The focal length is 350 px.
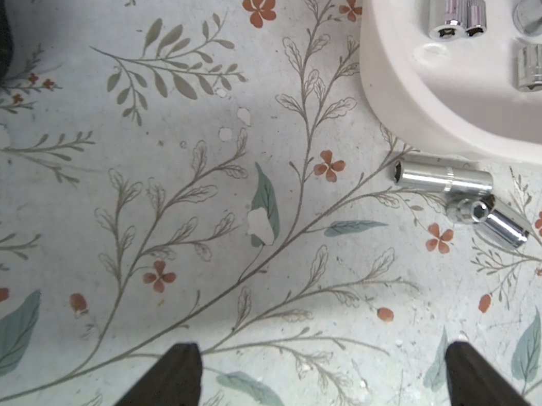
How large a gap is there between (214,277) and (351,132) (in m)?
0.087

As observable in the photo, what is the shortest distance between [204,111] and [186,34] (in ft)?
0.116

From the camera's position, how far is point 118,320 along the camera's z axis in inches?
6.45

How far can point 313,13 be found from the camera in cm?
16.0

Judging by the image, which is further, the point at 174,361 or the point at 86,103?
the point at 86,103

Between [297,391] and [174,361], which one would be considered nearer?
[174,361]

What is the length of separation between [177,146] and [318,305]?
9.2 centimetres

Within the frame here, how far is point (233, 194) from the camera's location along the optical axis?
0.531 feet

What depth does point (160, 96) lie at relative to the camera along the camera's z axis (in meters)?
0.164

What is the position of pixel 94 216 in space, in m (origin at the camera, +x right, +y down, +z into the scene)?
(-0.073, 0.004, 0.165)

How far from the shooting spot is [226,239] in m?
0.162

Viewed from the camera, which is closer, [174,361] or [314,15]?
[174,361]

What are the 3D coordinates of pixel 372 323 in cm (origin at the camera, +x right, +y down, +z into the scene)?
(4.7, 5.1, 15.8)

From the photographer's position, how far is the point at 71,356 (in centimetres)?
16.5

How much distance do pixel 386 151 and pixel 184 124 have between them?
9.3 centimetres

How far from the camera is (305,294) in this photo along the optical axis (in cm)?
16.0

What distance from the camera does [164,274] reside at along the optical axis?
16.3cm

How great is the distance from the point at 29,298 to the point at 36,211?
3.3 centimetres

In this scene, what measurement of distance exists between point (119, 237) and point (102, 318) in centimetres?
3.1

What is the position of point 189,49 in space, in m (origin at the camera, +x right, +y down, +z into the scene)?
(-0.036, -0.067, 0.164)

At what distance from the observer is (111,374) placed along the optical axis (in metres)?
0.164
